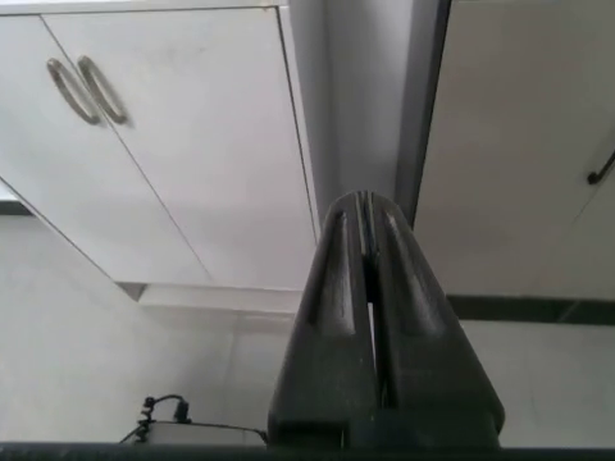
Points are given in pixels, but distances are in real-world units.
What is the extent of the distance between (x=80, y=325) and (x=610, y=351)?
52.63 inches

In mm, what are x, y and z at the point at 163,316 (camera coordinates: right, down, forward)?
(-368, 222, 1102)

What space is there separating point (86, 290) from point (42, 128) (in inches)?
22.17

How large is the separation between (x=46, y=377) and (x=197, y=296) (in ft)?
1.362

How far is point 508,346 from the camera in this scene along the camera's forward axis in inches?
39.68

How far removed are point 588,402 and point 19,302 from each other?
1453 millimetres

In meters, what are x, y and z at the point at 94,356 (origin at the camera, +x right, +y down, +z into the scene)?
(-0.535, 0.318, 1.089)

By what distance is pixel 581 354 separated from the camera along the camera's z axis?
0.985 metres

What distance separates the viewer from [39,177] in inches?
32.99

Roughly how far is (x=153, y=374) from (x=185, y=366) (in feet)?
0.266

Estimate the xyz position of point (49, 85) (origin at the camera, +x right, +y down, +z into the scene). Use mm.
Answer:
(-362, -205, 610)

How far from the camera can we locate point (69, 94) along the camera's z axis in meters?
0.618

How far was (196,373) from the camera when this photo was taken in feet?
3.452

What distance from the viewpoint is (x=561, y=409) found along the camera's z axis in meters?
0.953

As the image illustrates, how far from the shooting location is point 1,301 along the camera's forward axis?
1.152 m

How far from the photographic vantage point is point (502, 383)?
3.157 ft

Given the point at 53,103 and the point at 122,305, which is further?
the point at 122,305

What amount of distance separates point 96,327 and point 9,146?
0.532 meters

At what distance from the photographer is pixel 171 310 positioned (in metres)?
1.107

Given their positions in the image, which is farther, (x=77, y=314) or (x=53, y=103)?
(x=77, y=314)

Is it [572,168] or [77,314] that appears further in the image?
[77,314]
